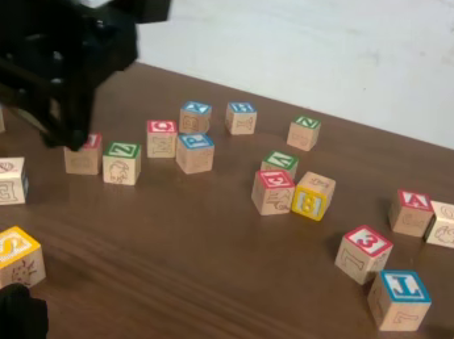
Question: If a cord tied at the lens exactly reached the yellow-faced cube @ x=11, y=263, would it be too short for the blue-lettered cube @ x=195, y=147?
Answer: yes

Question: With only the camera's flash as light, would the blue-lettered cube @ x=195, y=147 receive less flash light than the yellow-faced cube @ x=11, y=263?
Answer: yes

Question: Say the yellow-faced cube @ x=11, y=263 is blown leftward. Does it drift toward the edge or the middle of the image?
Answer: the edge

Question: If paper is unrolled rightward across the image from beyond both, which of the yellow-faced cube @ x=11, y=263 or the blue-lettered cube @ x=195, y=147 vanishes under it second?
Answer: the blue-lettered cube

